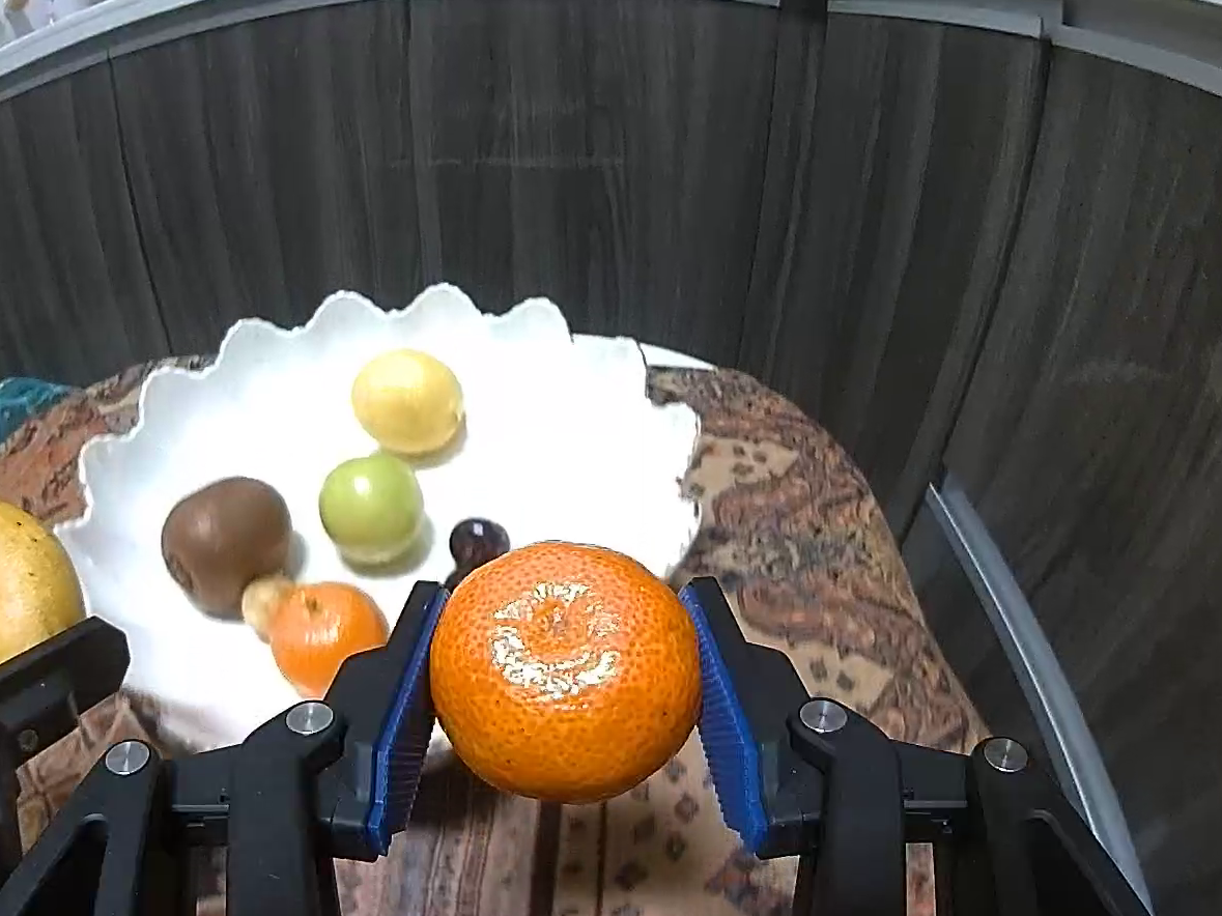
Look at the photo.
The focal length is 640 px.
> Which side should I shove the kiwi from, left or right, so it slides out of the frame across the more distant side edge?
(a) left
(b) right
(a)
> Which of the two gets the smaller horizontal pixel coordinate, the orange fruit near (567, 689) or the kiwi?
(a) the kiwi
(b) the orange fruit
(a)
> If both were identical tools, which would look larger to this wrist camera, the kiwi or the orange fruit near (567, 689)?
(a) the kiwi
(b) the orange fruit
(b)
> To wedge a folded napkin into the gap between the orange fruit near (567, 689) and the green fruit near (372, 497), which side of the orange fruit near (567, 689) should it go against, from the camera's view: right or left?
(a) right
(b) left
(b)
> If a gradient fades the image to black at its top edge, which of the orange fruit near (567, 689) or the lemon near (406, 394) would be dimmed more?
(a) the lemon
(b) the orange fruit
(a)
